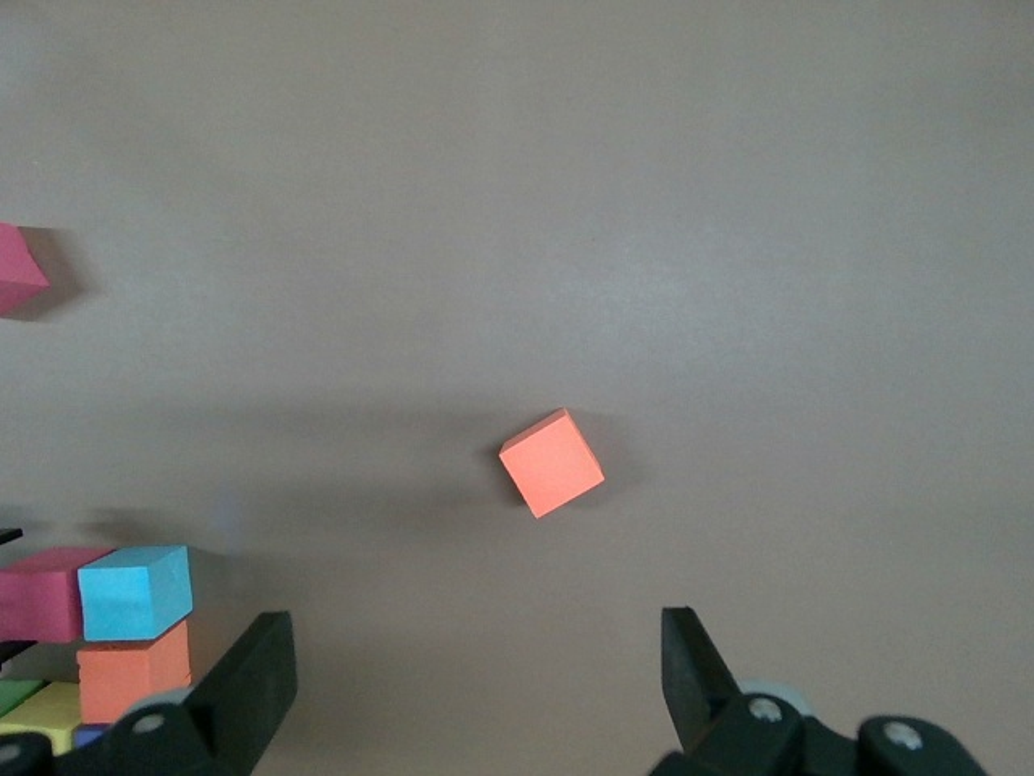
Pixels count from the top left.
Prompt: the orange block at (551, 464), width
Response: approximately 6.3 centimetres

